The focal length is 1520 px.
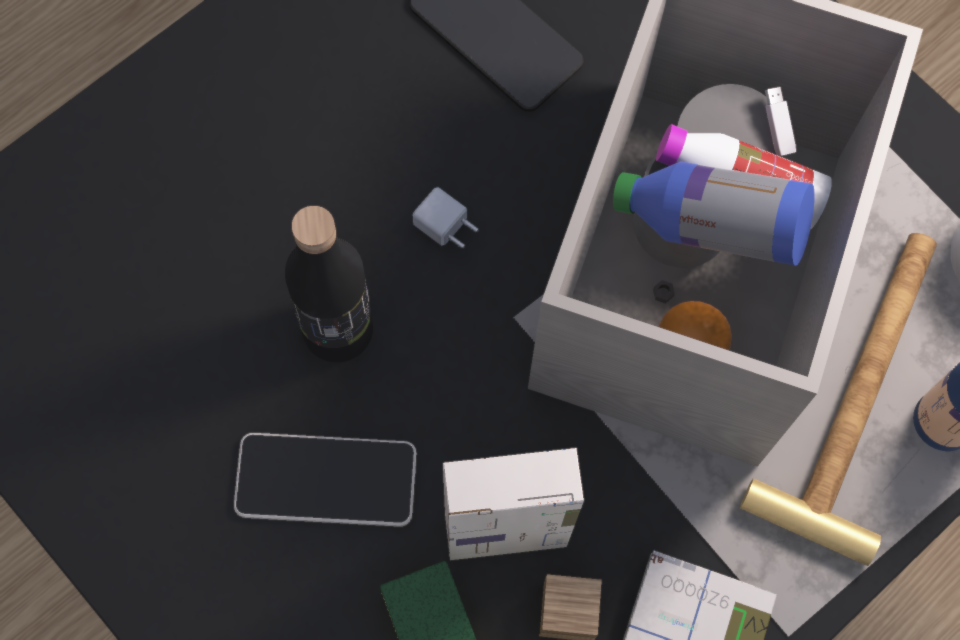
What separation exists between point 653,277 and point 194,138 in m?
0.421

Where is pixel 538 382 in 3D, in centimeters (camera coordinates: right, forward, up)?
(4.8, 124.5, -5.1)

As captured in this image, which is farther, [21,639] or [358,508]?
[21,639]

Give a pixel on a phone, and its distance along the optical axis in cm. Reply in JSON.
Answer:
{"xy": [325, 479], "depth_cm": 123.8}

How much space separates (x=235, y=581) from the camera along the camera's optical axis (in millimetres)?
1219

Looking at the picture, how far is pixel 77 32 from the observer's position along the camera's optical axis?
233.3 centimetres

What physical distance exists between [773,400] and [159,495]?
0.503 meters

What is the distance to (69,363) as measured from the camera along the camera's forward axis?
4.184 feet

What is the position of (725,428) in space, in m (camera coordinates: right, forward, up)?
(0.192, 1.187, -0.085)

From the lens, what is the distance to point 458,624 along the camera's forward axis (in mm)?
1184

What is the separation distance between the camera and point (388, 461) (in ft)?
4.081

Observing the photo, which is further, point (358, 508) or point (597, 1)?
point (597, 1)

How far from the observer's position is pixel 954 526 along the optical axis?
2106mm

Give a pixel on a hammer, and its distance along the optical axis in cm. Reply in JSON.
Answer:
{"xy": [849, 424], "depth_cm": 123.9}

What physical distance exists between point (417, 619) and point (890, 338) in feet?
1.488

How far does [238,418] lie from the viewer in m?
1.262

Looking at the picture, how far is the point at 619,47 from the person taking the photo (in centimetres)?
137.8

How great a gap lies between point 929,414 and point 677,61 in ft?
1.174

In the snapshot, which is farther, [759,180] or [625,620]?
[625,620]
